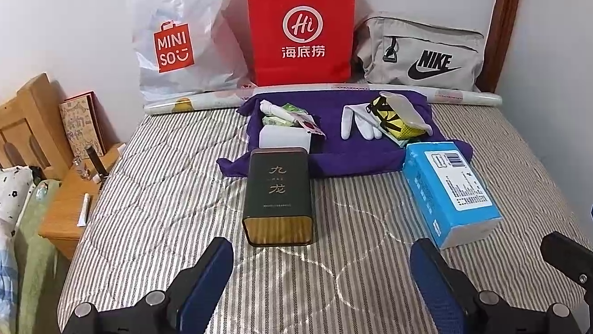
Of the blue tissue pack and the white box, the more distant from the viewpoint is the white box.
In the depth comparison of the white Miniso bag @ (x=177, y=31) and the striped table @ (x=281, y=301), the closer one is the striped table.
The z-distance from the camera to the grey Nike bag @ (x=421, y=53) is 57.7cm.
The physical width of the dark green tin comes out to 7.8cm.
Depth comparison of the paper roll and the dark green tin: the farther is the paper roll.
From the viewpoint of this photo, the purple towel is 41.1cm away.
